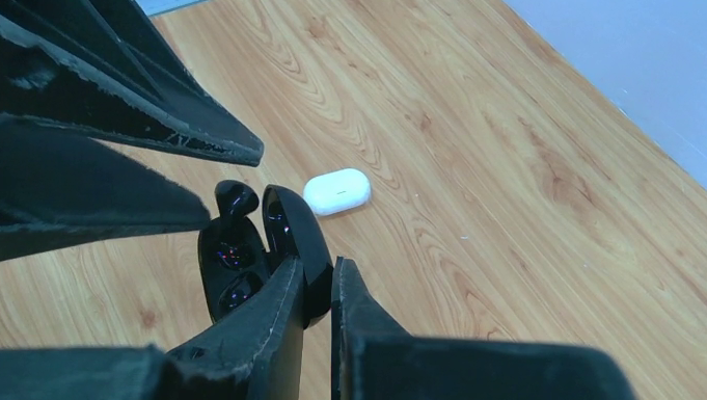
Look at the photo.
Query: From the camera's point of view, which is nearer: the surface at (136, 129) or the wooden table @ (519, 229)?
Result: surface at (136, 129)
Query: I want to know how far the wooden table @ (519, 229) is from the white case @ (335, 190). Use m. Leave out the unit.
Result: 0.196
Query: If I'm looking through this camera, how far away is the white case @ (335, 190)? Use m. Leave out the unit.
Result: 0.427
Query: Which has the larger depth value, the surface at (371, 286) or the surface at (86, 10)?
Result: surface at (371, 286)
Query: So is the surface at (695, 68) further from the camera than 1 m, would you say? (Y/N)
Result: N
Query: i need the depth for the surface at (105, 70)
Use m. Leave out the unit.
Result: 0.109
Query: How far back from the lens is the surface at (309, 335)? Use m. Leave out the unit.
Result: 0.380
